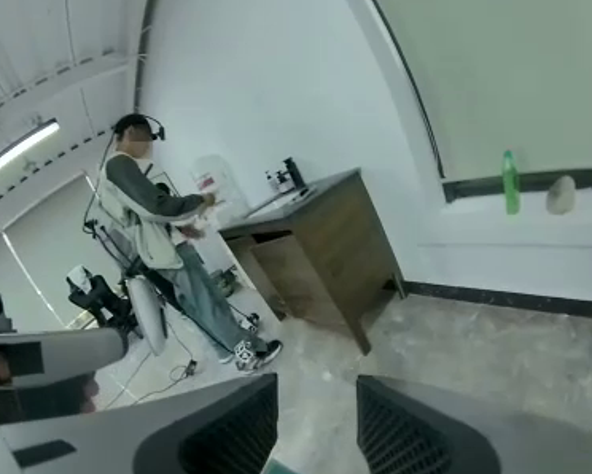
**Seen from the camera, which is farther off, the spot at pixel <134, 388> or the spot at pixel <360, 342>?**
the spot at pixel <134, 388>

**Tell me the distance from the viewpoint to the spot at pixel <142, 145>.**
1.14 m

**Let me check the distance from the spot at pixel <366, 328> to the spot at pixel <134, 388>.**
2.16 m

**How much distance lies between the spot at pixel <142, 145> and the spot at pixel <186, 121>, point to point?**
1.22 m

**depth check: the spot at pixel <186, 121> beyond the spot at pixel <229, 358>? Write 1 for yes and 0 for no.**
1

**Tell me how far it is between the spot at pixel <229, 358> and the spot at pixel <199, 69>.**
2.09 m

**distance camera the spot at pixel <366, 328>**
1.22 m

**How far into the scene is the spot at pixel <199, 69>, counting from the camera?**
1.57 m

